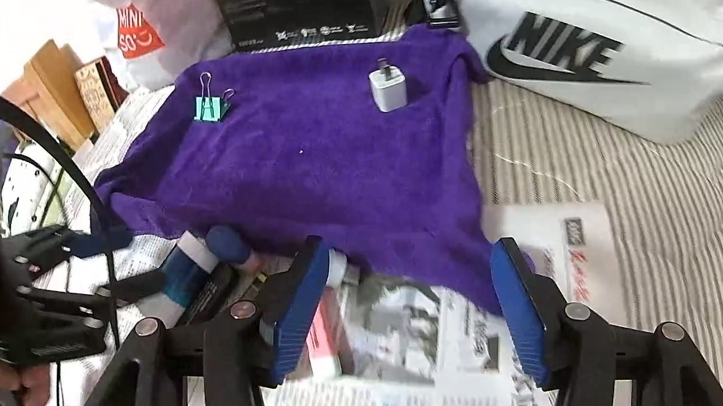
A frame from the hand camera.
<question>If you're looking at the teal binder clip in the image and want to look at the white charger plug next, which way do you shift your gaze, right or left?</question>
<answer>right</answer>
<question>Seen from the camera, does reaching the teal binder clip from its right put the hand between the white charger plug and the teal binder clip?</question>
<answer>yes</answer>
